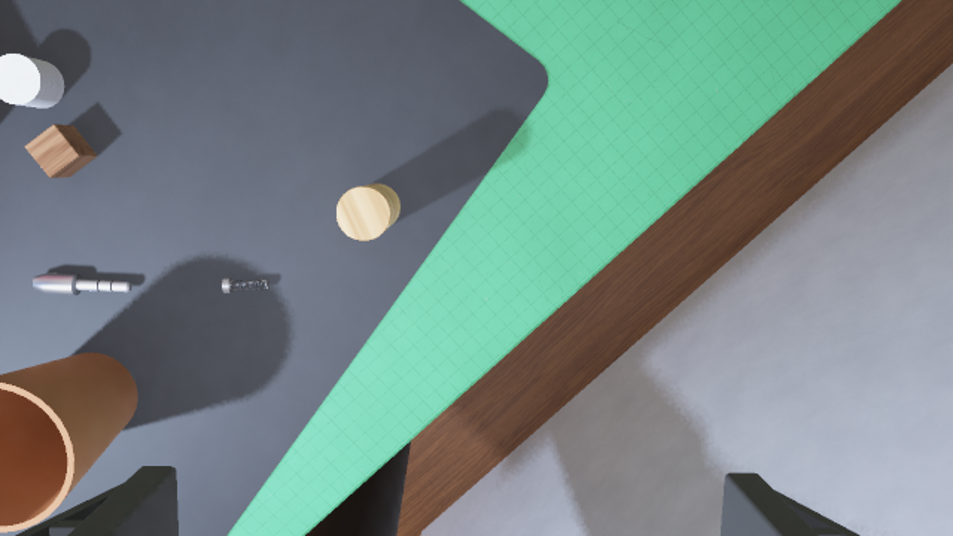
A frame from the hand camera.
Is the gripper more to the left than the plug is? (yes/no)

No.

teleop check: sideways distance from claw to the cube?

Left by 8.4 in.

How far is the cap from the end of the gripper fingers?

14.2 in.

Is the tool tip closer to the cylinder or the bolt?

The cylinder.

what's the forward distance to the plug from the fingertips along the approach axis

10.9 in.

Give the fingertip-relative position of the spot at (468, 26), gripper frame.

Right by 0.3 in, up by 5.7 in and forward by 11.3 in.

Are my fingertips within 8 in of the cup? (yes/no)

No.

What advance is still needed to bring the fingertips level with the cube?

10.4 in.

